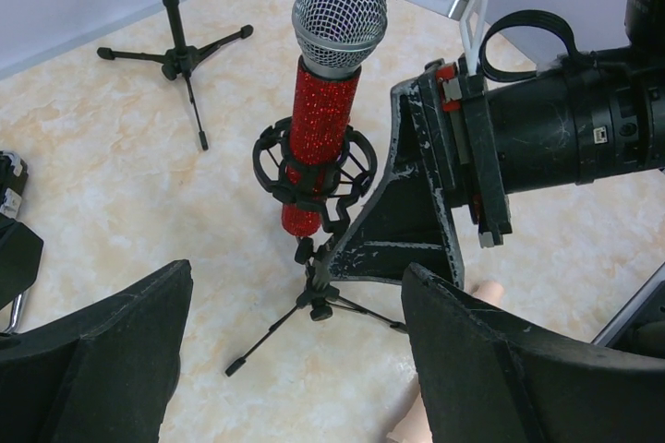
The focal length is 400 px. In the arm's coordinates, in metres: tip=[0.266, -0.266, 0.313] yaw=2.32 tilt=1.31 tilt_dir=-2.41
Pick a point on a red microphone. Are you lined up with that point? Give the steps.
Red microphone: pixel (339, 25)
Spot straight below the gripper: (270, 360)
Error right in the picture ≈ 0.023 m
Error up in the picture ≈ 0.126 m
Picture right, in the arm's axes = (cos(yaw), sin(yaw)) = (cos(2.32), sin(2.32)) = (-0.681, 0.732)
Picture up, in the arm's axes = (-sin(yaw), cos(yaw)) = (-0.732, -0.681)
Move = error right × picture right + error up × picture up = 0.023 × (-0.681, 0.732) + 0.126 × (-0.732, -0.681) = (-0.108, -0.069) m
Target = tip + move = (0.266, -0.266) + (-0.108, -0.069) = (0.158, -0.335) m
Length of the move = √((-0.108)² + (-0.069)²) = 0.128 m
Lined up (within 0.02 m)? 0.128 ≥ 0.02, so no
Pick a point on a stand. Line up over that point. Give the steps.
Stand: pixel (181, 59)
Spot straight below the gripper: (270, 360)
Error right in the picture ≈ -0.123 m
Error up in the picture ≈ 0.354 m
Picture right, in the arm's axes = (cos(yaw), sin(yaw)) = (cos(2.32), sin(2.32)) = (-0.681, 0.732)
Picture up, in the arm's axes = (-sin(yaw), cos(yaw)) = (-0.732, -0.681)
Move = error right × picture right + error up × picture up = -0.123 × (-0.681, 0.732) + 0.354 × (-0.732, -0.681) = (-0.175, -0.331) m
Target = tip + move = (0.266, -0.266) + (-0.175, -0.331) = (0.091, -0.597) m
Length of the move = √((-0.175)² + (-0.331)²) = 0.374 m
Already lined up (within 0.02 m)? 0.374 ≥ 0.02, so no
